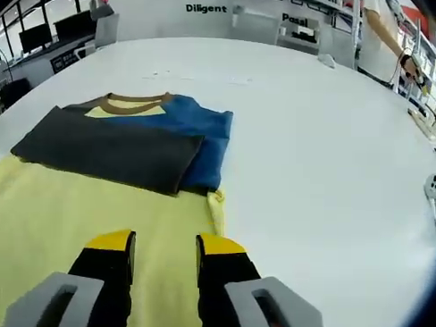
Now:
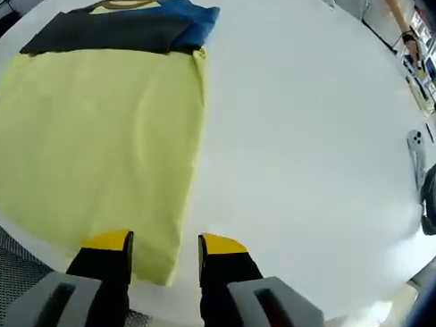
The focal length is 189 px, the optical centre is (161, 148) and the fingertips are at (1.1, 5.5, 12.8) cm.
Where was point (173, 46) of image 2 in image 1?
[183, 185]
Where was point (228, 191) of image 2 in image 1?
out of view
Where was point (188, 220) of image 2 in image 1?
out of view
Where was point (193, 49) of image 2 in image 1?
[207, 190]
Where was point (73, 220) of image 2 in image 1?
out of view
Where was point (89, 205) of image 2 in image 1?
out of view
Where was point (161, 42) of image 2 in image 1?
[168, 178]
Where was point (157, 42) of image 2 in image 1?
[163, 178]
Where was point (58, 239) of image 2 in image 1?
out of view
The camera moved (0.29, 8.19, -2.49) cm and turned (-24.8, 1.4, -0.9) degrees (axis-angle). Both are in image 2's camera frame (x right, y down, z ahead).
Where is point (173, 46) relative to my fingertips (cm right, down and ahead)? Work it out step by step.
In image 1: (183, 185)
Lens distortion: too large to triangulate
Estimated depth ~ 21.1 cm
Right of the camera ~ 1.5 cm
Down from the camera ~ -12.6 cm
From the fingertips = (right, down, depth) - fingertips = (1.5, -12.6, 21.1) - (1.1, 5.5, 12.8) = (0.4, -18.1, 8.3) cm
Between the fingers? no
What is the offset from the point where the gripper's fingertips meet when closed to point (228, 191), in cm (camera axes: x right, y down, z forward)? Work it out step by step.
In image 1: out of view, so can't triangulate
Estimated depth ~ 14.5 cm
Right of the camera ~ 5.4 cm
Down from the camera ~ 3.6 cm
From the fingertips = (right, down, depth) - fingertips = (5.4, 3.6, 14.5) - (1.1, 5.5, 12.8) = (4.3, -1.9, 1.7) cm
Between the fingers? no
